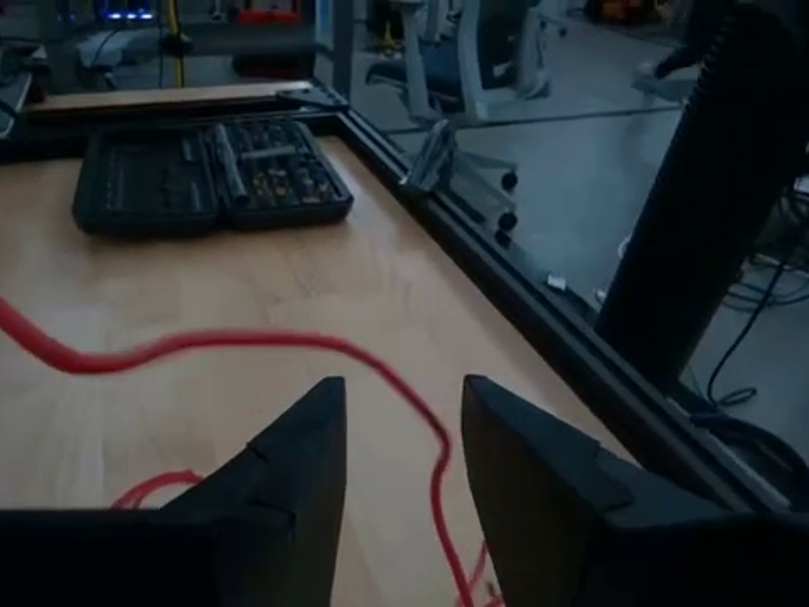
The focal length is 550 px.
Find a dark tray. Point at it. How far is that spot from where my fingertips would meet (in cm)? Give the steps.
Where the fingertips would meet: at (404, 399), depth ≈ 10.9 cm
Dark tray: at (147, 193), depth ≈ 39.5 cm
Forward = object depth - fingertip depth = 39.5 - 10.9 = 28.6 cm
Right of the fingertips ≈ -15.8 cm
Down from the fingertips ≈ -10.0 cm
Straight-line distance = √(forward² + right² + down²) = √(28.6² + (-15.8)² + (-10.0)²) = 34.2 cm
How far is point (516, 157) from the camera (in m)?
2.61
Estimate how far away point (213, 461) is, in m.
0.23
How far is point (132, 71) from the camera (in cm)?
239.8
